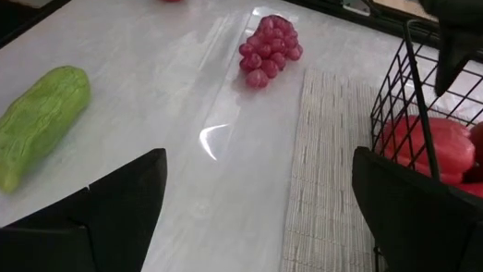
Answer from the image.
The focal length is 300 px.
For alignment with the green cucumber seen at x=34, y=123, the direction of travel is left.
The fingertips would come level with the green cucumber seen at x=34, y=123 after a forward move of 13 centimetres.
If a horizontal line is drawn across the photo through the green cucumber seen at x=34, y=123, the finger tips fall below it.
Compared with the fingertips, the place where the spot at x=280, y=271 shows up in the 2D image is lower.
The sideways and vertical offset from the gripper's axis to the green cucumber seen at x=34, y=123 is 18 centimetres left and 4 centimetres down.
